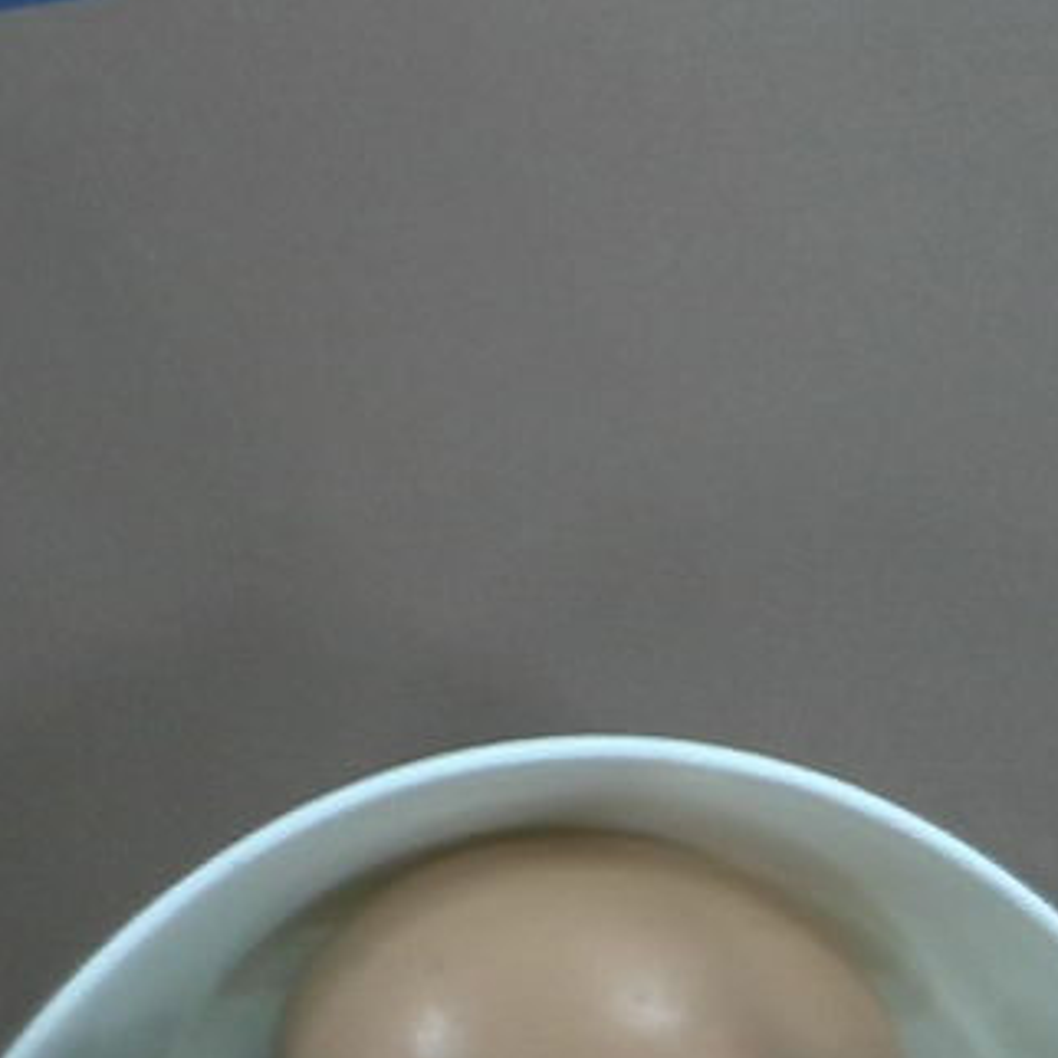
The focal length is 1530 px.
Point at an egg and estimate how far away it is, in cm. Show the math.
Position in the image: (530, 967)
Opposite edges: (313, 966), (855, 966)
Span in the image = 855 − 313 = 542 px
True span ≈ 5.6 cm
Depth = focal length × true span / span in the image = 1530 × 5.6 / 542 = 15.8 cm
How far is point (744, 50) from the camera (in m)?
0.211
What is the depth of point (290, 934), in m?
0.160
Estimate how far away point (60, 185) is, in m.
0.199
